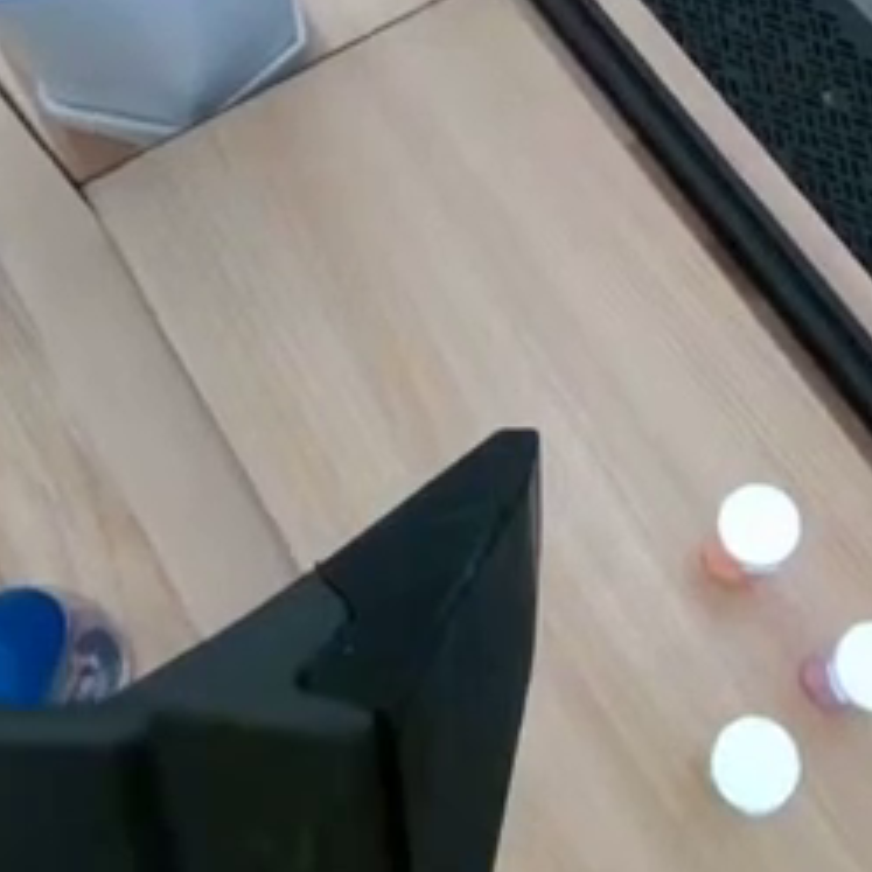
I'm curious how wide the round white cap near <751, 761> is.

roughly 2.6 centimeters

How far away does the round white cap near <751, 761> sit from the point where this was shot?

roughly 33.2 centimeters

